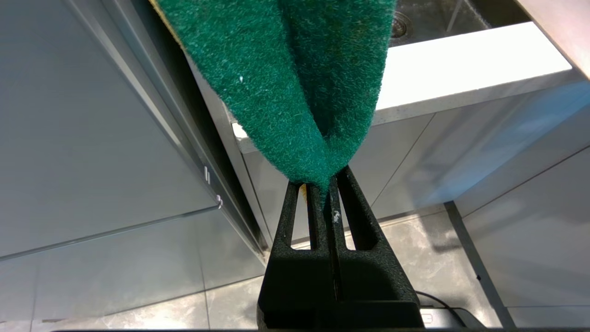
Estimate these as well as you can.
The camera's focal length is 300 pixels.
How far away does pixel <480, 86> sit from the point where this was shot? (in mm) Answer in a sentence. The range from the camera to pixel <480, 86> is 422 mm.
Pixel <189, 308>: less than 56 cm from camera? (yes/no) No.
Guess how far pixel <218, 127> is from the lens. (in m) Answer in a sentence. The distance from the camera to pixel <218, 127> is 0.369 m.
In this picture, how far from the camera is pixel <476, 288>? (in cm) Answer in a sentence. From where the picture was taken, pixel <476, 288> is about 106.3 cm away.
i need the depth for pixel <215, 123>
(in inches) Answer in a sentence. Pixel <215, 123> appears at a camera distance of 14.3 in.
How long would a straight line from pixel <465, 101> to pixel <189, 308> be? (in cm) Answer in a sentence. The vector from pixel <465, 101> to pixel <189, 308> has a length of 103.6 cm.
